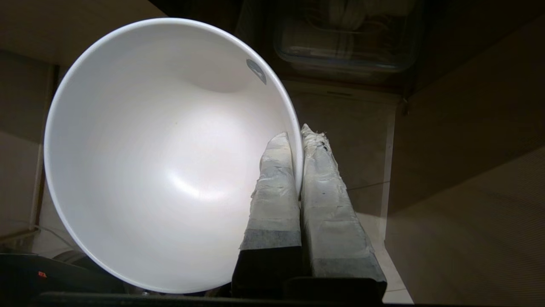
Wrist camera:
1. The spot at pixel <60, 158> — depth?
Close to 12.7 cm.
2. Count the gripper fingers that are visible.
There are two gripper fingers visible.
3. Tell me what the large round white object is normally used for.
holding or mixing food
4. Checking: how far is the dish at <162, 157> from my camera right now?
Roughly 16.1 cm.
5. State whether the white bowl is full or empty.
empty
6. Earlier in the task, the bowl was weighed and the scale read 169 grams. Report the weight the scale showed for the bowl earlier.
The scale showed 169 grams.
